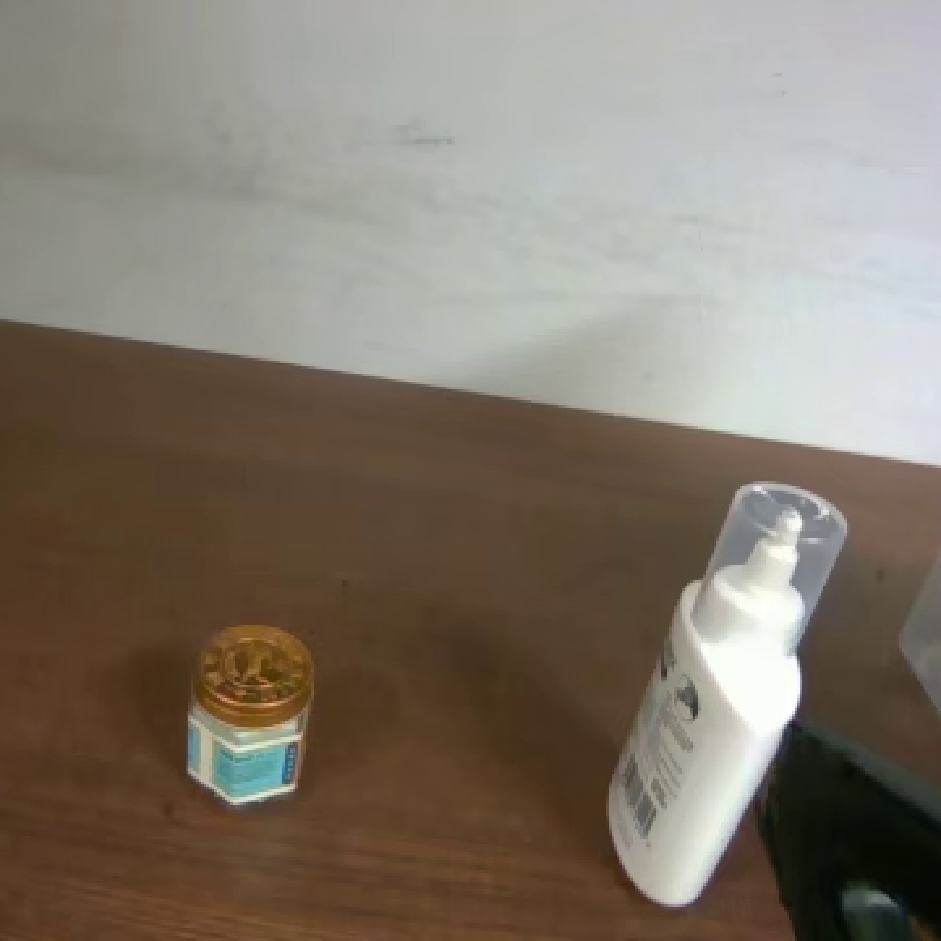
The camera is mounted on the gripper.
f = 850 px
I'd like the real length of the jar, please.
A) 3.1 centimeters B) 6.0 centimeters
Answer: B
Range to the jar?
A) 59.2 centimeters B) 125.8 centimeters C) 267.6 centimeters D) 27.8 centimeters
Answer: D
How much distance separates the camera from the bottle seen at (x=720, y=701)?
A) 23.1 centimeters B) 35.0 centimeters
Answer: A
Grasp planning: width of the jar?
A) 7.3 centimeters B) 3.7 centimeters
Answer: B
Determine the distance from the jar seen at (x=254, y=670) to the bottle seen at (x=720, y=701).
A) 4.8 centimeters B) 2.8 centimeters C) 14.1 centimeters D) 8.2 centimeters
Answer: C
